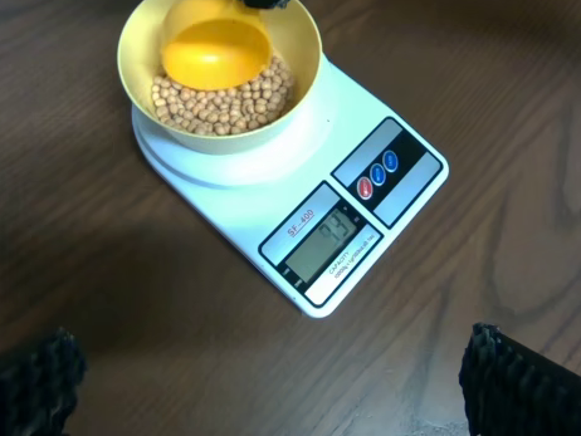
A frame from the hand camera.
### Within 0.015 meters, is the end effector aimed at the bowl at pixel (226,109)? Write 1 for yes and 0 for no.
0

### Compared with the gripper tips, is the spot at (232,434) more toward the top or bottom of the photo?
bottom

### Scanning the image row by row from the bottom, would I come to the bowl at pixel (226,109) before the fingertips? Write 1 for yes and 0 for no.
0

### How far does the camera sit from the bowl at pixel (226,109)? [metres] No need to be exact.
0.26 meters

